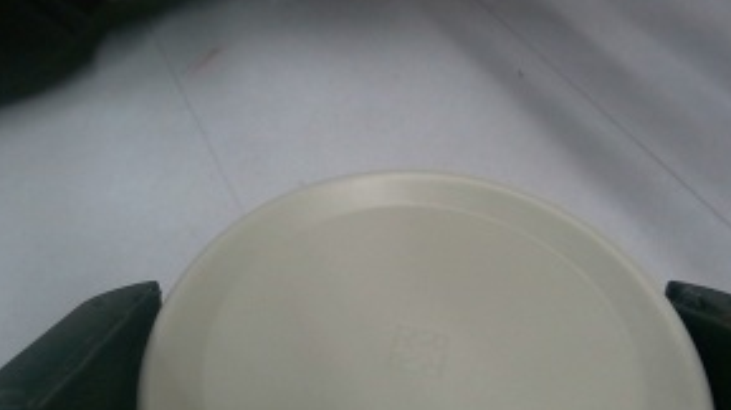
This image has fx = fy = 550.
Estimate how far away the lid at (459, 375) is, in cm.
7.3
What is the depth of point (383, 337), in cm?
7.6
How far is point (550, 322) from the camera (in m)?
0.077
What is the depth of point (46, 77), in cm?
16.2
